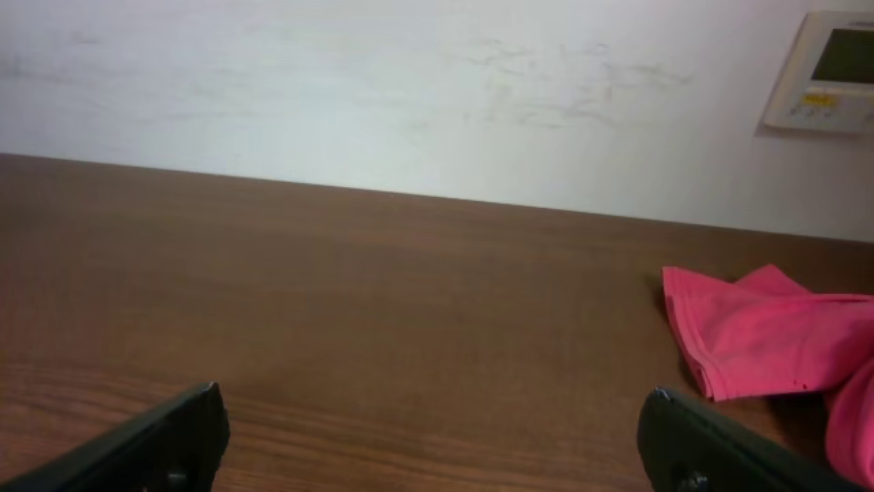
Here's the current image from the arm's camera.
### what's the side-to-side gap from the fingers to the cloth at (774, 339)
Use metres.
Around 0.252 m to the right.

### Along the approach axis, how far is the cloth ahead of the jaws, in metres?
About 0.197 m.

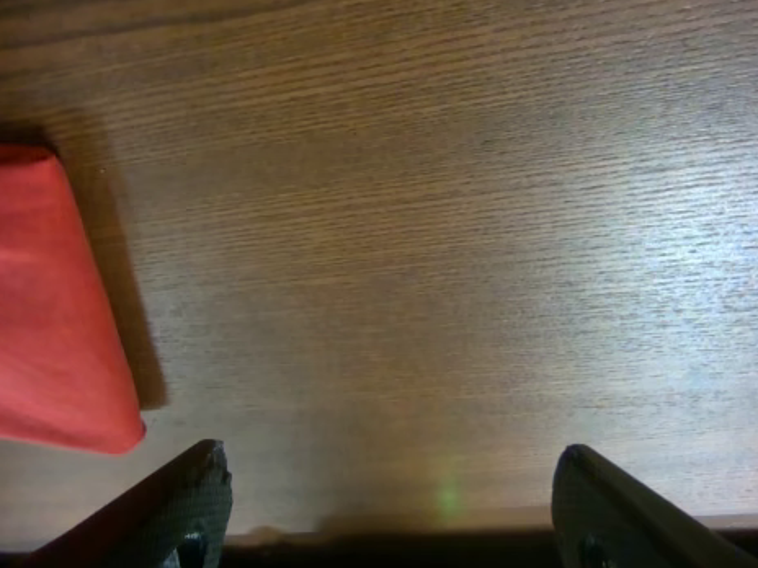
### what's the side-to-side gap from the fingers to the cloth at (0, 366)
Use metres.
Around 0.176 m to the left.

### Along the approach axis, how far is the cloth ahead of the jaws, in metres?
About 0.124 m.

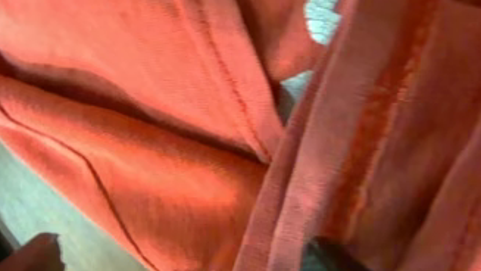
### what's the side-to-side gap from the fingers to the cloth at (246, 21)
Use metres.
Around 0.016 m to the right.

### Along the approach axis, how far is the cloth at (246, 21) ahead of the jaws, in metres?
About 0.039 m.

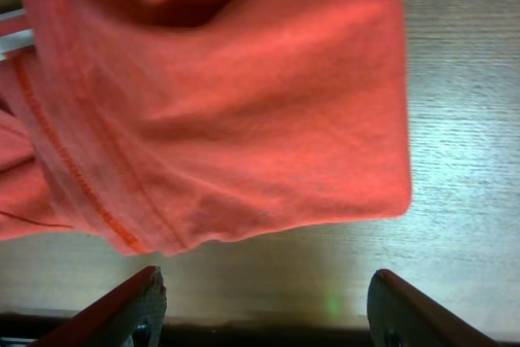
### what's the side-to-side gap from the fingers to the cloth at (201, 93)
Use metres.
Around 0.032 m to the left.

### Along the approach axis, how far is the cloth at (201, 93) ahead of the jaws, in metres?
About 0.090 m.

